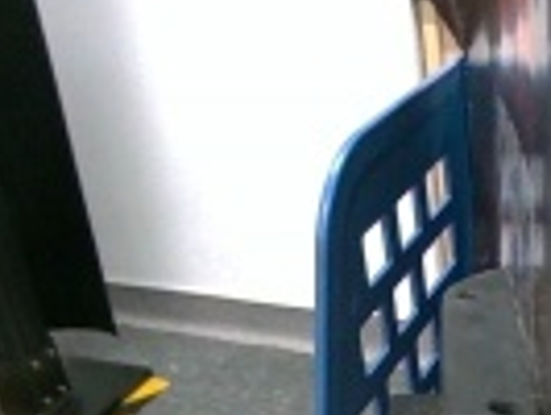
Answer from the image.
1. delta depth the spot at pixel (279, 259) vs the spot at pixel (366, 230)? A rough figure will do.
159 cm
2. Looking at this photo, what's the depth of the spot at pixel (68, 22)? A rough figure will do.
178 cm
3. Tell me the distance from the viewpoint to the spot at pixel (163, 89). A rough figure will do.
173 cm
